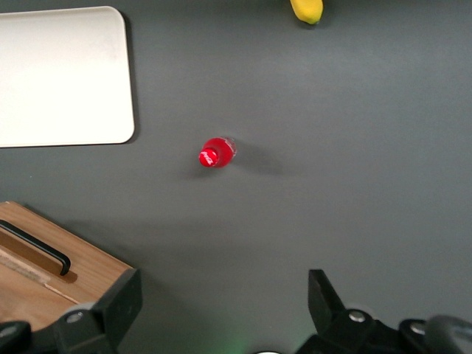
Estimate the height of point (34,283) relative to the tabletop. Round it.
~18cm
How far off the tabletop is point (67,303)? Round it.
~18cm
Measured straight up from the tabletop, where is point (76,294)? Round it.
~16cm
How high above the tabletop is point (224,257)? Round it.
~0cm
